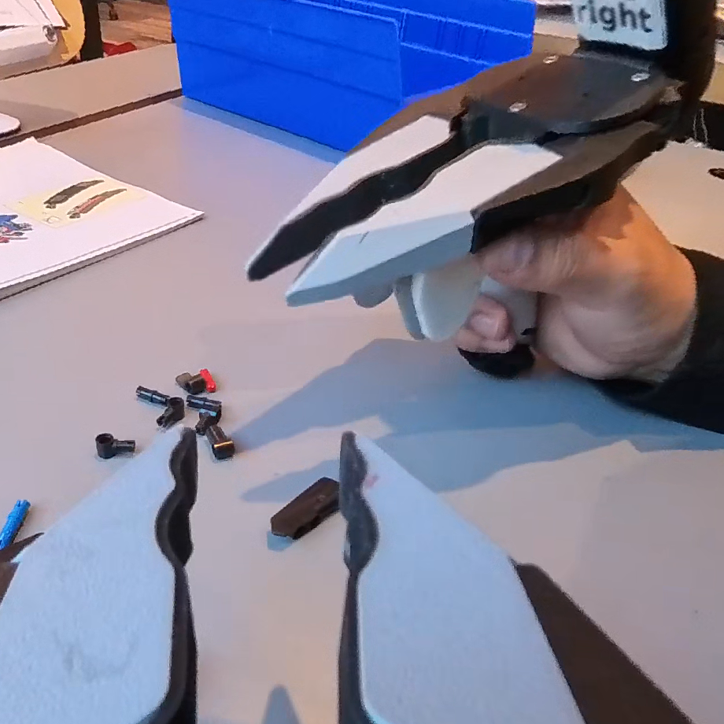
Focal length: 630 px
Seen from the camera, the spot at (27, 477) lies at a depth of 23.3 cm.
Seen from the camera, the spot at (113, 659) lies at a depth of 6.8 cm.
From the viewpoint, the spot at (474, 185) is farther than the spot at (209, 711) by approximately 7.1 cm.
